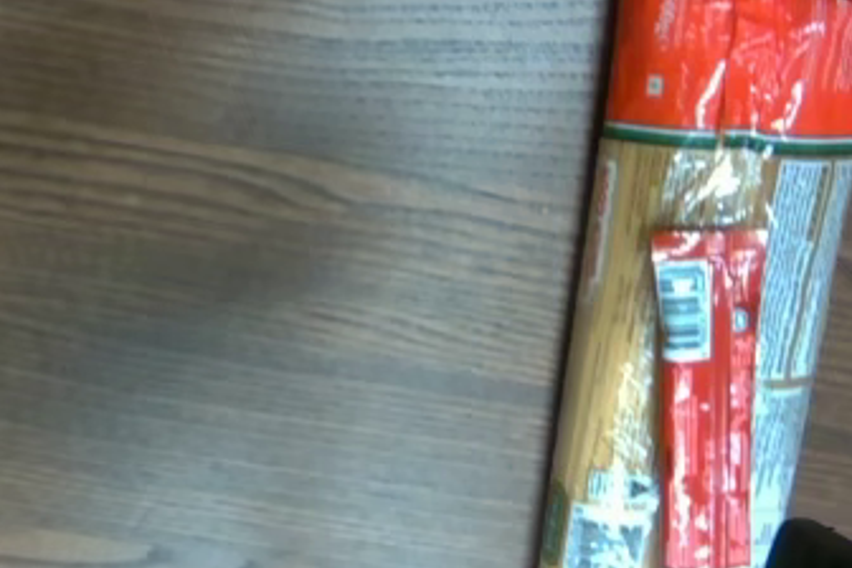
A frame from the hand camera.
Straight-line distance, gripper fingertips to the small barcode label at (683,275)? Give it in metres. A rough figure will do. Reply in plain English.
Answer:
Approximately 0.20 metres.
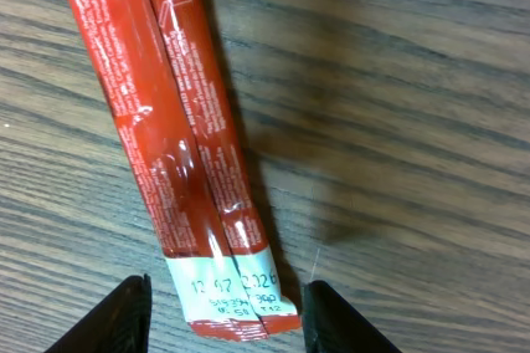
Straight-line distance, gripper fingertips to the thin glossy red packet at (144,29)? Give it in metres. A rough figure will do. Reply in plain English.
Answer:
Approximately 0.06 metres.
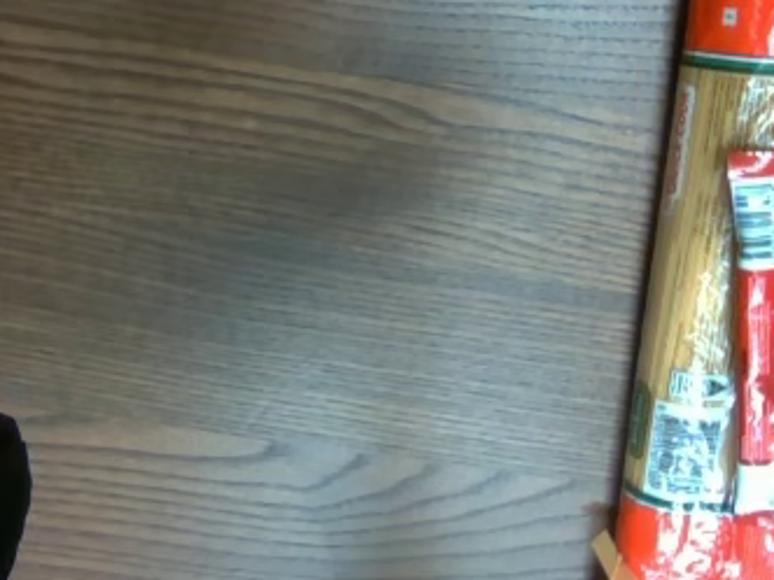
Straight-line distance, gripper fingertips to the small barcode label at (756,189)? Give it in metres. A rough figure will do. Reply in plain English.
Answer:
Approximately 0.22 metres.
